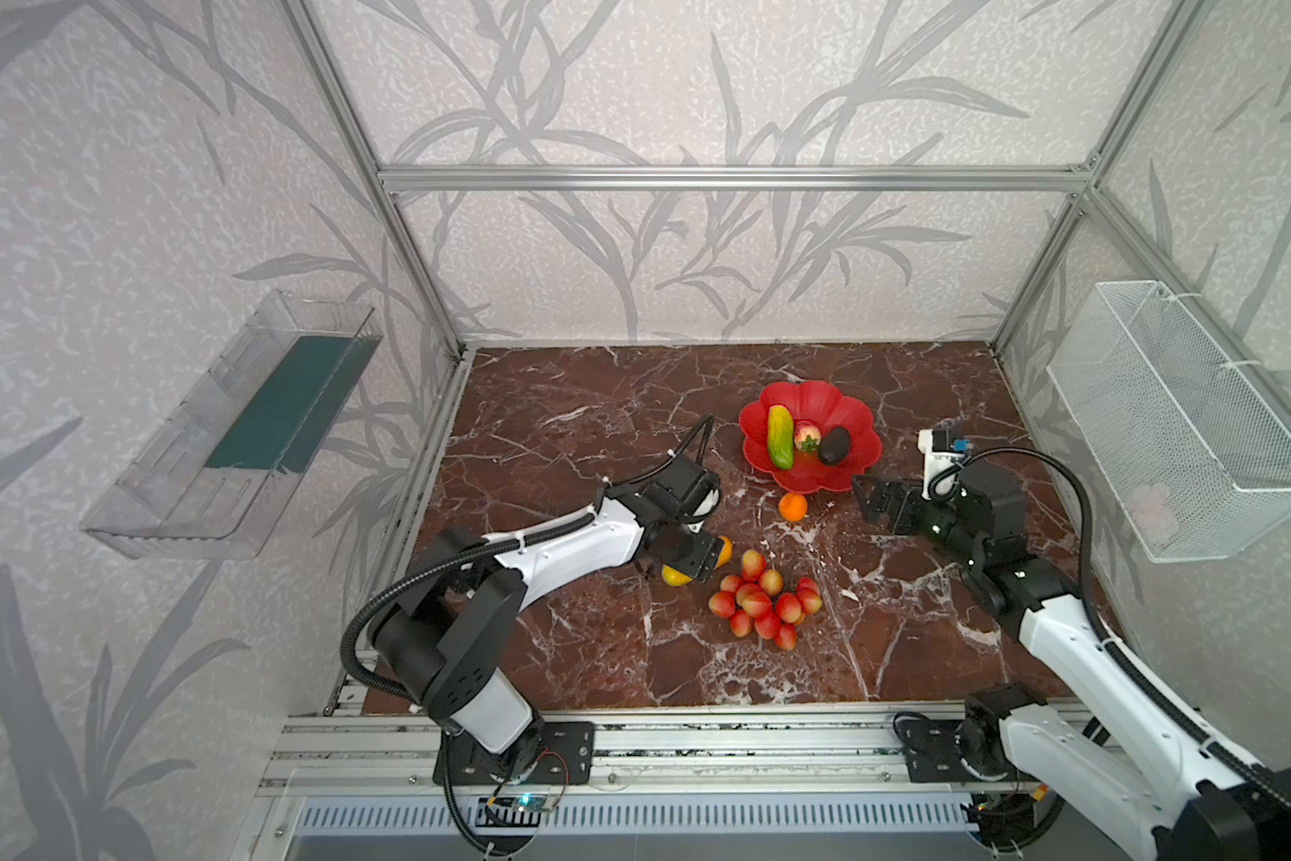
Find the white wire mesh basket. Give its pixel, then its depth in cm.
(1185, 475), 78.8 cm
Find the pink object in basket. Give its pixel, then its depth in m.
(1150, 508), 0.753 m
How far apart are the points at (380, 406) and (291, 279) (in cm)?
27.8
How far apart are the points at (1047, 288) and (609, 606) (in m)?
1.005
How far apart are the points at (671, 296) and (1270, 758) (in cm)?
110.8
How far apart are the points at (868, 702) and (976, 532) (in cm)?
33.5
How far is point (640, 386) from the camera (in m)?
1.172
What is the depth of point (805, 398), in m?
1.113
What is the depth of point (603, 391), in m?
1.159
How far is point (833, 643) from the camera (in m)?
0.851
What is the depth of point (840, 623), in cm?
86.9
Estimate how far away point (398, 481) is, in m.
1.066
